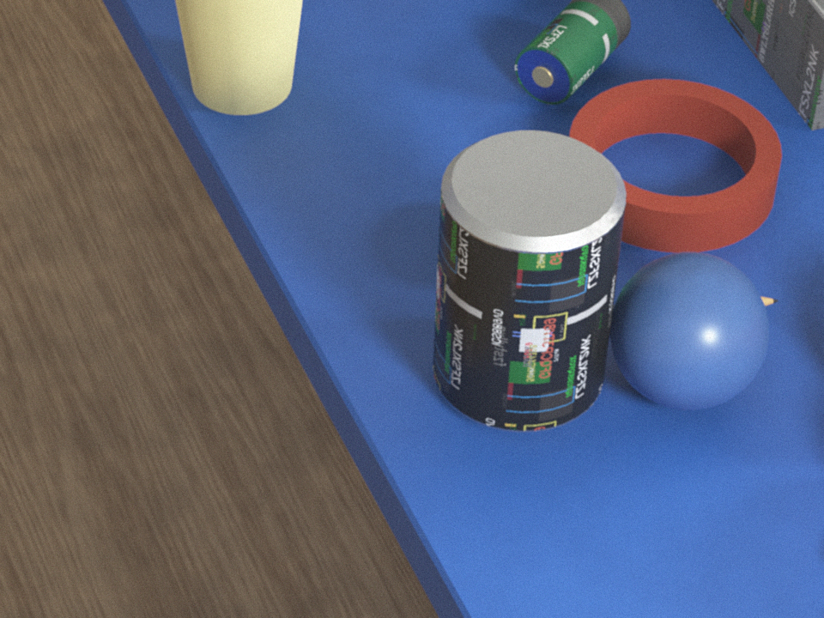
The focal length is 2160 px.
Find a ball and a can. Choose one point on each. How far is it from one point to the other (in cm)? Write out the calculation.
Ball: at (689, 330), depth ≈ 87.9 cm
Can: at (526, 279), depth ≈ 84.7 cm
Difference across the image ≈ 7.1 cm
Depth difference = 87.9 - 84.7 = 3.2 cm
Distance = √(difference across the image² + depth difference²) = √(7.1² + 3.2²) = 7.8 cm
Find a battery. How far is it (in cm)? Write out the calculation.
Location: (572, 48)
Edges: (550, 23), (596, 68)
Span in pixels = √((596 - 550)² + (68 - 23)²) = 64 px
Actual span ≈ 3.2 cm
Depth = focal length · actual span / span in pixels = 2160 · 3.2 / 64 = 108.0 cm
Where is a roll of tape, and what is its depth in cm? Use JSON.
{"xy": [697, 121], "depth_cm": 105.2}
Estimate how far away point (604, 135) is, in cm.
104.2
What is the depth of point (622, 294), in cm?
90.5
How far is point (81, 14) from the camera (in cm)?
225.9
